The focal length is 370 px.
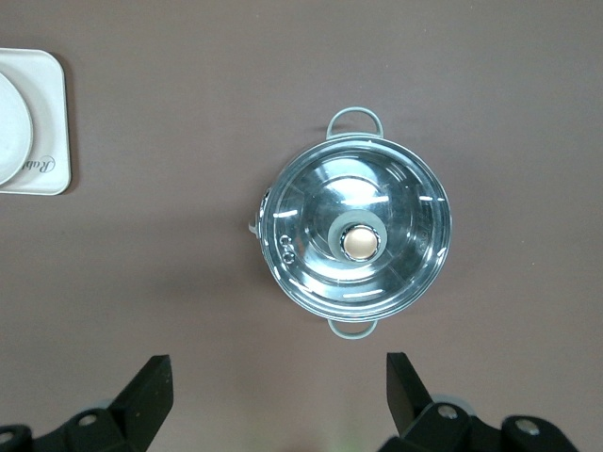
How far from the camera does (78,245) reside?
0.603m

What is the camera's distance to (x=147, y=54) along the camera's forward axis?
1.806 ft

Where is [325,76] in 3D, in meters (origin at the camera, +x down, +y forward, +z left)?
(-0.228, 0.549, -0.033)

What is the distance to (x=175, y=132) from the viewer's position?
569 mm

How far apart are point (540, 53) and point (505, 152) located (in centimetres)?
14.9

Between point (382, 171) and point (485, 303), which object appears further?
point (485, 303)

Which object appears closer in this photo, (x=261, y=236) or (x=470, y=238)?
(x=261, y=236)

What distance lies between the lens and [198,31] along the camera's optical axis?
21.38 inches

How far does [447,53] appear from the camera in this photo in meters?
0.538

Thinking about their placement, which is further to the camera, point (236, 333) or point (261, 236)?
point (236, 333)

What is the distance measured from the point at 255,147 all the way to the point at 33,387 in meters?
0.586

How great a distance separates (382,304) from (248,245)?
237 millimetres

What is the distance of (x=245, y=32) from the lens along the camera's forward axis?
0.542 meters

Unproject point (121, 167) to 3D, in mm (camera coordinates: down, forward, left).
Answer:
(-97, 580, 292)

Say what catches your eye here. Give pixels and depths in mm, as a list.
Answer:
- tray (41, 142): 572 mm
- pot (356, 236): 409 mm

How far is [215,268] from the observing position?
0.603m

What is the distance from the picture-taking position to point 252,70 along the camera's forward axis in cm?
55.0

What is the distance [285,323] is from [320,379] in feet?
0.388
